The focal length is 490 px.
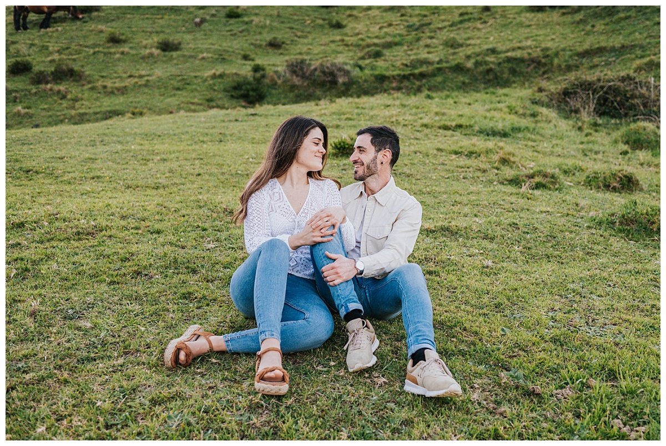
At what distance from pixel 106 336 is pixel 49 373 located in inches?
23.7

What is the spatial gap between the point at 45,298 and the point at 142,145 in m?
7.43

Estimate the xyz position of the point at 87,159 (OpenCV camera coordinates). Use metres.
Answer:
(-5.12, -1.32, 10.34)

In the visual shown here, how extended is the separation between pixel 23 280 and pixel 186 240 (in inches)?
75.1

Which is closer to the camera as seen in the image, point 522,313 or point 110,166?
point 522,313

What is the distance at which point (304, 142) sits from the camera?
440 centimetres

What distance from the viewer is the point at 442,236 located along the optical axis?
23.0 feet

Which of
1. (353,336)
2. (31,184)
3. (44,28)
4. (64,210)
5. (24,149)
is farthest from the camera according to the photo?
(44,28)

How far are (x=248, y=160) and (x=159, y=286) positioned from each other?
5597mm

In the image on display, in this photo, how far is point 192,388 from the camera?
11.6ft

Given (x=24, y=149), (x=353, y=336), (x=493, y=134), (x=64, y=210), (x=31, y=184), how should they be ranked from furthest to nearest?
(x=493, y=134)
(x=24, y=149)
(x=31, y=184)
(x=64, y=210)
(x=353, y=336)

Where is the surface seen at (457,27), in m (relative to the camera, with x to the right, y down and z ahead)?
(6.52, -10.26, 25.89)

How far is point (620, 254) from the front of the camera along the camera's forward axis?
6590mm

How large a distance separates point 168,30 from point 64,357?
82.4 ft

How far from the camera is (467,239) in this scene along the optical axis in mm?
6945

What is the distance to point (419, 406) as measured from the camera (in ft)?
11.1

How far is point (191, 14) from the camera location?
91.5ft

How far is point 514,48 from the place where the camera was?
2153 cm

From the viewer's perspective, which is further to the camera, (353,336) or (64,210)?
(64,210)

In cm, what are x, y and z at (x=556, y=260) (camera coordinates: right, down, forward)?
(287, 48, 636)

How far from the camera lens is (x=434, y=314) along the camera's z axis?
4785mm

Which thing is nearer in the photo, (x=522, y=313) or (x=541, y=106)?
(x=522, y=313)

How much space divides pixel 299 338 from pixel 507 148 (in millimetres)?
8993
